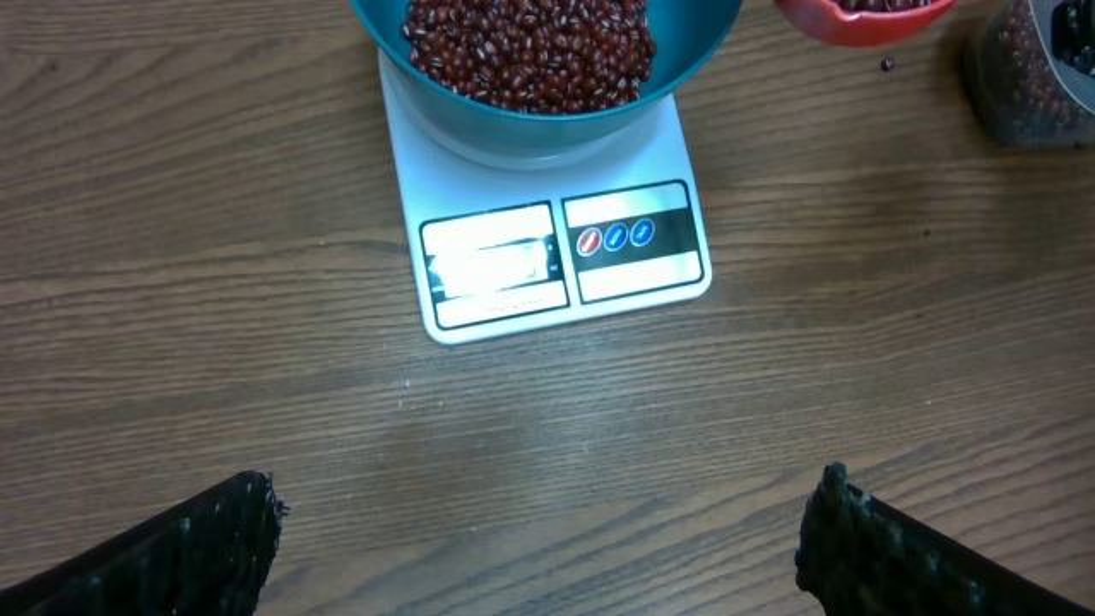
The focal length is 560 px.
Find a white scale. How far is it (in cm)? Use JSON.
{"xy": [556, 238], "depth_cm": 28.6}
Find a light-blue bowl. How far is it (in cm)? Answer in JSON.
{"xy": [686, 33], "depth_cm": 26.8}
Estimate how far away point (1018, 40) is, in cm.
29.2
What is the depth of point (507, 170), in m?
0.282
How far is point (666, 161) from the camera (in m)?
0.294
